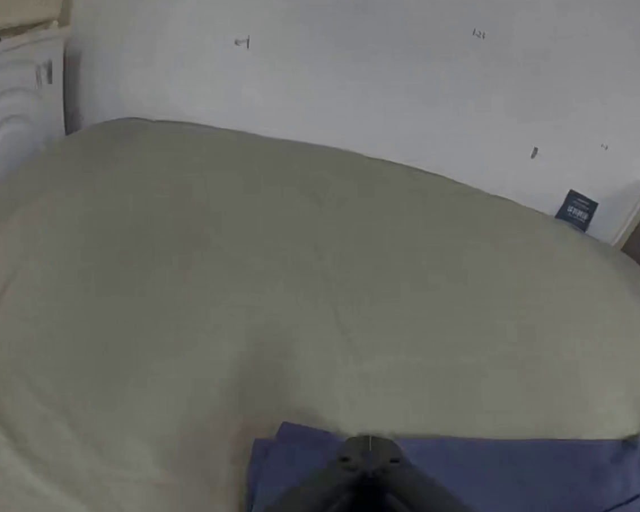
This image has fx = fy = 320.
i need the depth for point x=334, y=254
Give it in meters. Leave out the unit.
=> 0.447
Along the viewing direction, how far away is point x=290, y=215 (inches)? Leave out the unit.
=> 20.4
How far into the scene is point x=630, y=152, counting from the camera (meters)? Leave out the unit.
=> 0.791
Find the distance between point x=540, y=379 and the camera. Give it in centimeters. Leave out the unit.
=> 31.0
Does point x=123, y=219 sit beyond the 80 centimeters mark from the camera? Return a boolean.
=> False
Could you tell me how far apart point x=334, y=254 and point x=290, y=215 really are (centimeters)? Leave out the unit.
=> 11.7
